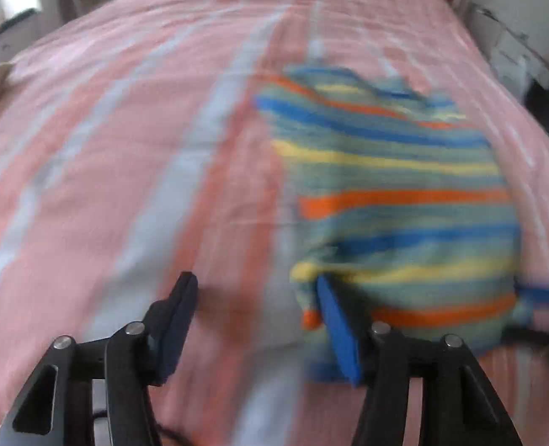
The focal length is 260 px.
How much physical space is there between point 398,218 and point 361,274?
0.150ft

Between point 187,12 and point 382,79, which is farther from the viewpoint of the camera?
point 187,12

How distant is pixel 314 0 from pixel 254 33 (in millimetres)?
491

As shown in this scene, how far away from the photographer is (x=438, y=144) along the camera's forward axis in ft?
0.606

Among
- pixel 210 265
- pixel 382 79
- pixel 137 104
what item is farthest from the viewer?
pixel 382 79

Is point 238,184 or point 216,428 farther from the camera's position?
point 238,184

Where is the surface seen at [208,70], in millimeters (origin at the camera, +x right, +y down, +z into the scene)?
(-62, -148, 215)

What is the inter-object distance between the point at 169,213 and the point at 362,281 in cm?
10.6

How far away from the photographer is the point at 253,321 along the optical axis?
0.353ft

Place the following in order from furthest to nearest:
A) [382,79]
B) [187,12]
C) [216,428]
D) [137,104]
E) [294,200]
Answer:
[187,12] → [382,79] → [137,104] → [294,200] → [216,428]

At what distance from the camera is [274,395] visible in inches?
3.59

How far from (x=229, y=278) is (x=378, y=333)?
0.229 feet

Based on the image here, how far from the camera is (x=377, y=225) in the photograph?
5.43 inches

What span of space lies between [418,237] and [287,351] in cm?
9.9

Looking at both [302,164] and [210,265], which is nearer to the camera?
[210,265]

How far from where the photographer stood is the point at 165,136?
0.162m

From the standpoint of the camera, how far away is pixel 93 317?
0.095 metres

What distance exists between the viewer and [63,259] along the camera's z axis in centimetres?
10.6

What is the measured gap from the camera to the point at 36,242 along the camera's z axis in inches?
4.20

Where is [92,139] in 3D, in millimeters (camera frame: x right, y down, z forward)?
(-137, -63, 154)

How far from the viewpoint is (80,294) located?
0.099 metres

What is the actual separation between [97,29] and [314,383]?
0.645m

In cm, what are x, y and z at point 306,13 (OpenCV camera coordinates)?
(7.9, -44.2, 41.5)
